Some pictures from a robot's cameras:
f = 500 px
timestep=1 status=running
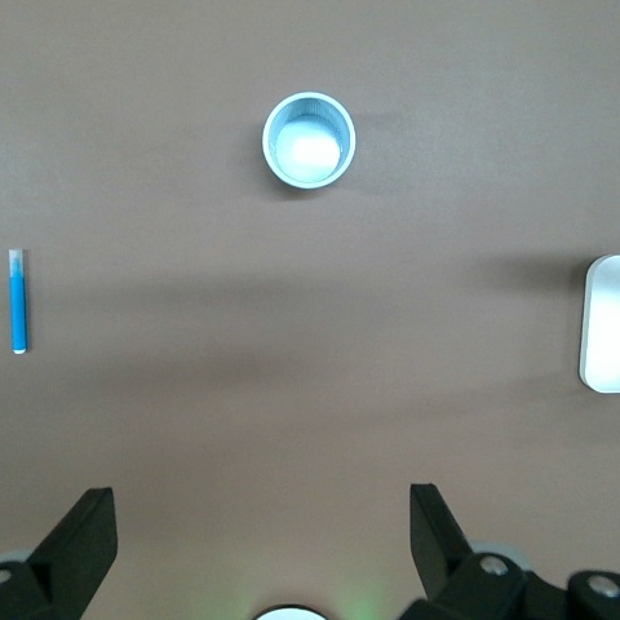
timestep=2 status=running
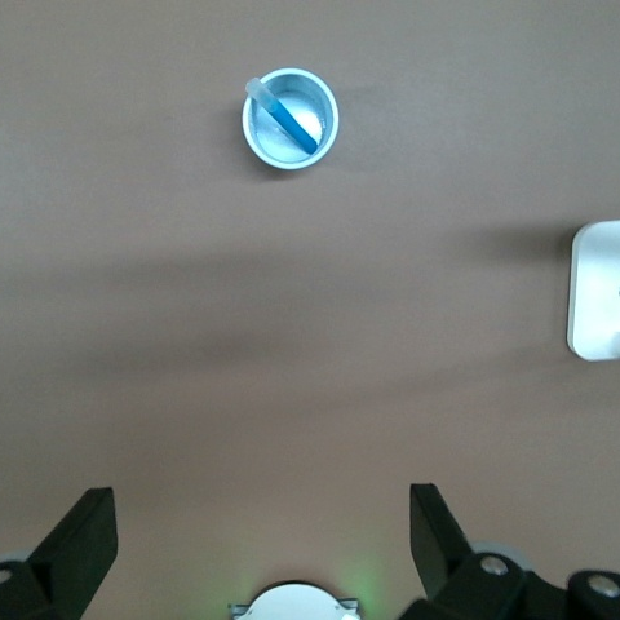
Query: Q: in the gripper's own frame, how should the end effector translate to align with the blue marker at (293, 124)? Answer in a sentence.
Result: Go 1.2 cm right and 20.9 cm up.
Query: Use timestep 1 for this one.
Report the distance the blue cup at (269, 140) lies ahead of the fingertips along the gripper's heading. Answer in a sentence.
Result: That'd be 37.2 cm.
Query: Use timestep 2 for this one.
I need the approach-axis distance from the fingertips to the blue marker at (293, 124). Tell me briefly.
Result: 37.0 cm more.
